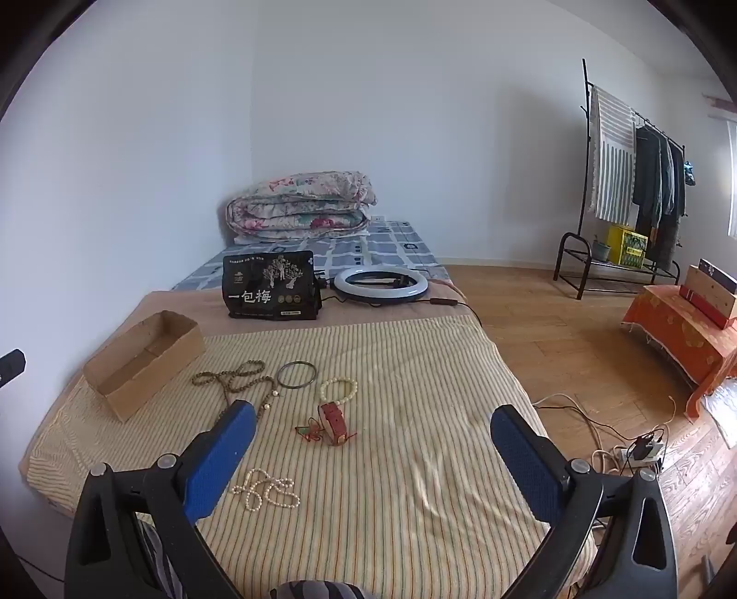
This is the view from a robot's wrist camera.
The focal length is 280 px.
Q1. From the camera, how far is pixel (260, 146)? No need to be exact.
A1. The depth is 1.5 m.

Q2. What distance separates pixel (476, 214) from the camera? No need to be exact.
A2. Close to 1.7 m.

Q3. i need the depth for pixel (517, 202)
No need to be exact.
A3. I'd estimate 1.7 m.

